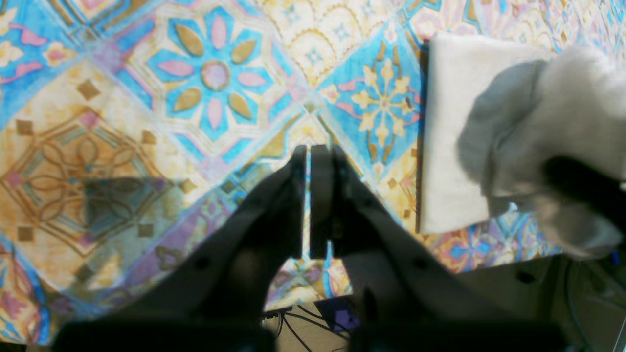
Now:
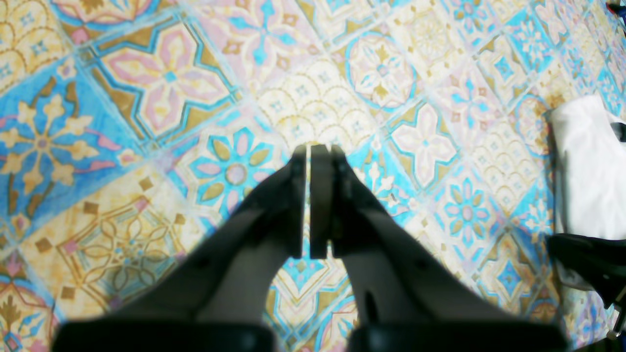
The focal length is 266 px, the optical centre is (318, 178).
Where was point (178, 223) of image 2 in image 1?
[148, 143]
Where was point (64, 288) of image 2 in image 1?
[20, 229]
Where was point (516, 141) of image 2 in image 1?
[545, 33]
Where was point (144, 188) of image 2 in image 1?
[87, 97]
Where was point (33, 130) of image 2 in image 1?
out of view
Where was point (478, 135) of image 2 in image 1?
[508, 23]
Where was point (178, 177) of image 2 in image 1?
[134, 80]
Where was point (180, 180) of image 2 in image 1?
[137, 85]
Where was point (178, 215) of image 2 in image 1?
[145, 132]
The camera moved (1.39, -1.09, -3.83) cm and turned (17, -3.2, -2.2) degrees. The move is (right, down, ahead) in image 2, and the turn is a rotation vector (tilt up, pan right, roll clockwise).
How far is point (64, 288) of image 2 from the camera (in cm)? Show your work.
Same point in image 1: (20, 229)
Lens distortion: too large to triangulate
Depth by eye ≈ 16.4 cm
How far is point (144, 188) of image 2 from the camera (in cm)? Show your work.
Same point in image 1: (87, 97)
Lens distortion: small
Without the rotation = (87, 97) rotated by (-17, 3.2, 2.2) degrees = (123, 172)
Parallax in x = 123 − 144 = -21 px
Pixels from centre = 123 − 318 = -195 px
Depth = (focal length × move right − pixels from centre × move ahead) ÷ parallax = (266 × 1.39 − (-195) × (-3.83)) ÷ (-21) = (369.74 − 746.85) ÷ (-21) = -377.11 ÷ (-21) = 18.0 cm
